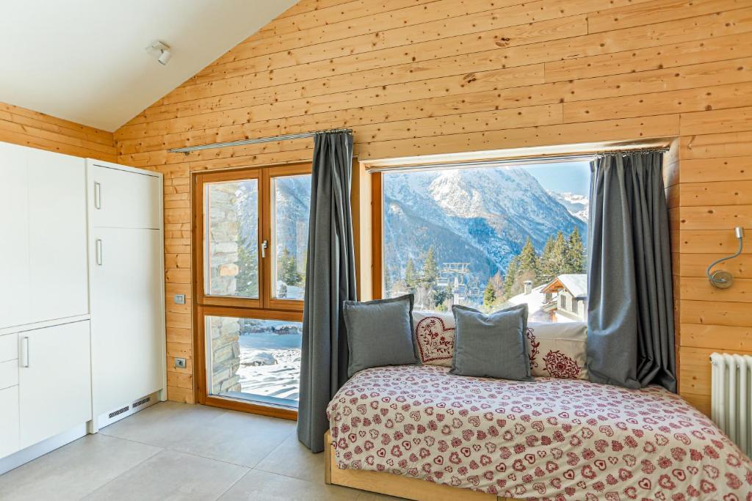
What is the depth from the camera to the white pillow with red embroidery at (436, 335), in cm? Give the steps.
Opposite edges: (434, 312), (434, 365)
Real size across the line of sight ≈ 35.9 cm
Size in pixels = 365 - 312 = 53 px
Focal length ≈ 400 px
Distance from the camera = focal length * real size / size in pixels = 400 * 35.9 / 53 = 270.9 cm
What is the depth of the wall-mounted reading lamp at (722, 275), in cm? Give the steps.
Opposite edges: (738, 226), (719, 289)
Real size across the line of sight ≈ 35.2 cm
Size in pixels = sqrt((738 - 719)^2 + (289 - 226)^2) = 66 px
Distance from the camera = focal length * real size / size in pixels = 400 * 35.2 / 66 = 213.3 cm
